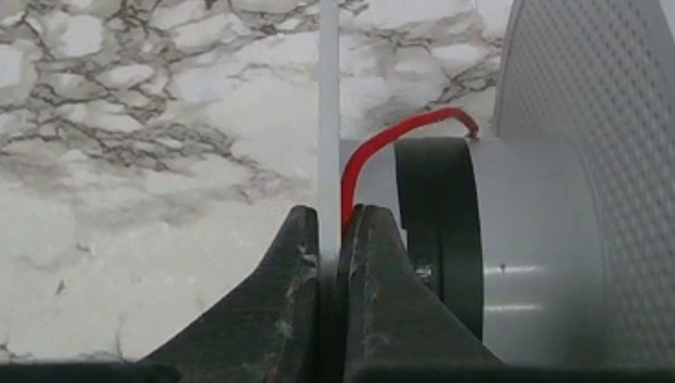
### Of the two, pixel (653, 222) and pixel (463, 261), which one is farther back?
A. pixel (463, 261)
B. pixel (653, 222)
A

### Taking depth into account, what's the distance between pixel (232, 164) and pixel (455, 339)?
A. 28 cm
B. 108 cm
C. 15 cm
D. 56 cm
A

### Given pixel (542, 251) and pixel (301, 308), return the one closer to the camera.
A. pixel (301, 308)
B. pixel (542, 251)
A

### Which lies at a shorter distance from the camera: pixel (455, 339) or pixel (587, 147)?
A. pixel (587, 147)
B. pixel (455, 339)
B

